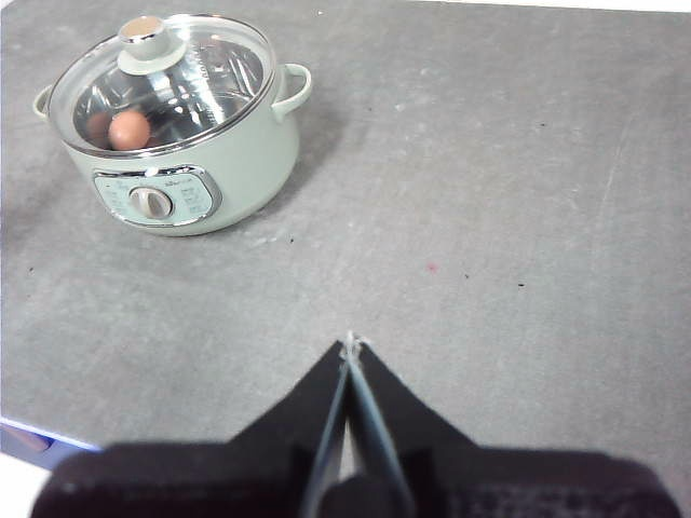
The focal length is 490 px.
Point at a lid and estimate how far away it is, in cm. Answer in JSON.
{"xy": [168, 81], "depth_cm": 56.7}
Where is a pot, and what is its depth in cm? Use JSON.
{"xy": [171, 116], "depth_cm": 59.5}
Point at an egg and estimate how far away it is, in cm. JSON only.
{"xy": [131, 130], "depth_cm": 56.1}
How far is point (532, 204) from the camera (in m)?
0.539
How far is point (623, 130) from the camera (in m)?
0.589
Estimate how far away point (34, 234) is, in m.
0.585
